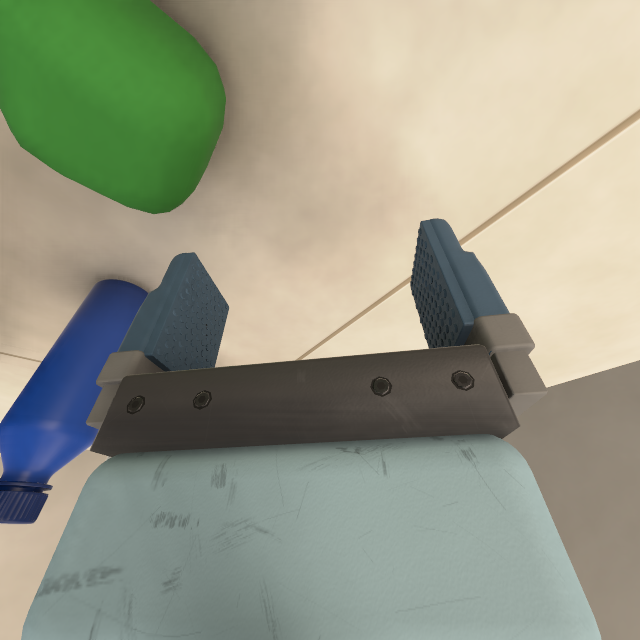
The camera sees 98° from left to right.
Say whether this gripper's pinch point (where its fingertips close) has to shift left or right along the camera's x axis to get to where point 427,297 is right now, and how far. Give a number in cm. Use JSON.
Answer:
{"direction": "right", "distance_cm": 4.7}

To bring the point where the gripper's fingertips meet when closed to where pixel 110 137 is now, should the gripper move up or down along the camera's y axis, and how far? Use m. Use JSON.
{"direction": "up", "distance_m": 0.028}

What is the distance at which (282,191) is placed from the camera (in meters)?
0.146

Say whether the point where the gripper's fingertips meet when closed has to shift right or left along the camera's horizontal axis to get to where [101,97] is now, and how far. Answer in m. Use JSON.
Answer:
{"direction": "left", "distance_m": 0.052}

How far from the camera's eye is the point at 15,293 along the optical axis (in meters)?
0.207

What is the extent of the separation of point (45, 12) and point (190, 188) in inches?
1.86

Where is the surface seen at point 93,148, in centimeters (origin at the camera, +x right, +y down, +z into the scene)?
(-6.5, -5.0, 7.9)

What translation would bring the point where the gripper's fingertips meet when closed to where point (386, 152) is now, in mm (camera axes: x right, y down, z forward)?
(36, -57, 2)

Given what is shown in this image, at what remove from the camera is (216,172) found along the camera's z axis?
0.138 metres

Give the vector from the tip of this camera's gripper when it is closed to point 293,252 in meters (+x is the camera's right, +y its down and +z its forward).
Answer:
(-0.013, -0.020, 0.049)

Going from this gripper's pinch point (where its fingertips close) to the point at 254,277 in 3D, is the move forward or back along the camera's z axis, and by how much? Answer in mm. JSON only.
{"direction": "forward", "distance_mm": 67}

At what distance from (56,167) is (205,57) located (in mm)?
59

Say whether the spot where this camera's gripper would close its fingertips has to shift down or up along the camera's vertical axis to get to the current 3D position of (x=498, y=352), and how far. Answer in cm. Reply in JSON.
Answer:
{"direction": "down", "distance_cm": 3.2}

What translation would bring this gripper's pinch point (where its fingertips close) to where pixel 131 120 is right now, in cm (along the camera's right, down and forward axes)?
(-4.7, -3.1, -5.5)

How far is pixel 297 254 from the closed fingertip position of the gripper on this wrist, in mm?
55

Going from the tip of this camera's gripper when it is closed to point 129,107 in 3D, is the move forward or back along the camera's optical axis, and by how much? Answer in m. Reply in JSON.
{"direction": "back", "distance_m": 0.056}

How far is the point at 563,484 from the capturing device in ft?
2.492

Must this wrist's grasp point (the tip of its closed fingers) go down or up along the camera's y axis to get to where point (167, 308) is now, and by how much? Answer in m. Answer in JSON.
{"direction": "down", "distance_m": 0.019}

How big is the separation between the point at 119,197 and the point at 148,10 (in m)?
0.052

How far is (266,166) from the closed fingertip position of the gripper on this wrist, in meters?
0.057
